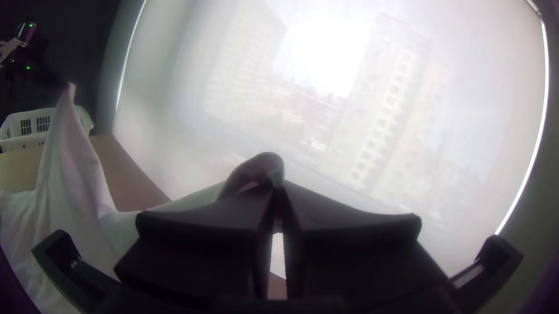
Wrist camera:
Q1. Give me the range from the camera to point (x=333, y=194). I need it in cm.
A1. Somewhere near 51.1 centimetres.

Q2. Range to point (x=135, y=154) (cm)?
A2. About 84.9 centimetres.

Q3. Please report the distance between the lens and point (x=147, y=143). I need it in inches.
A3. It's 31.0 inches away.

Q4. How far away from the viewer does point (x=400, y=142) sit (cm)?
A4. The camera is 42.8 centimetres from point (x=400, y=142).

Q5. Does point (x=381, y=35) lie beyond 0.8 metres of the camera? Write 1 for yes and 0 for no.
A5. 0

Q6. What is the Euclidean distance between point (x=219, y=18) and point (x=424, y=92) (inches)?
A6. They're about 25.5 inches apart.

